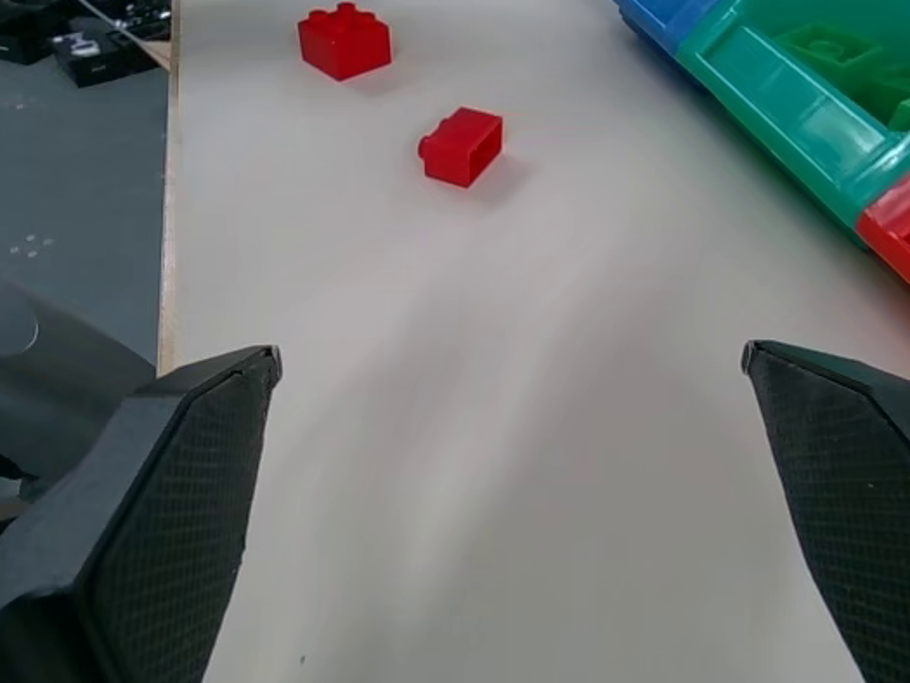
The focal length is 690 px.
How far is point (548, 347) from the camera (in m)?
0.200
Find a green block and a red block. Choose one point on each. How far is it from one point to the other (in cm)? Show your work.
Green block: pixel (838, 45), depth ≈ 26.8 cm
Red block: pixel (345, 42), depth ≈ 31.1 cm
Offset in the image plane ≈ 20.3 cm
Depth offset = 31.1 - 26.8 = 4.3 cm
Total distance = √(offset in the image plane² + depth offset²) = √(20.3² + 4.3²) = 20.8 cm
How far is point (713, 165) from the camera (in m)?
0.271
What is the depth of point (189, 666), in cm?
7.1
